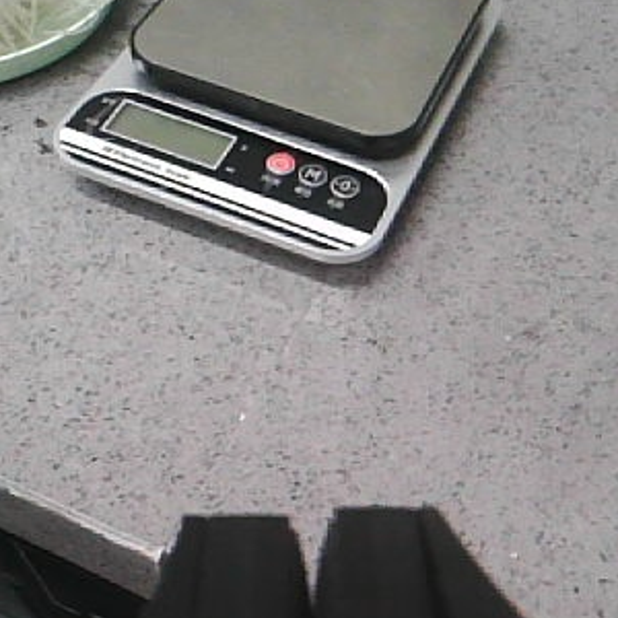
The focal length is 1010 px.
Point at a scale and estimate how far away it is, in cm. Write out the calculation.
Location: (279, 99)
Edge pixels: (141, 20), (441, 128)
Apparent size = √((441 - 141)² + (128 - 20)²) = 319 px
Physical size ≈ 14.2 cm
Depth = focal length · physical size / apparent size = 1010 · 14.2 / 319 = 45.0 cm
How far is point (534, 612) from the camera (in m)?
0.328
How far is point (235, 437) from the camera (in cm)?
36.3
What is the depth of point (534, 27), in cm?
52.7
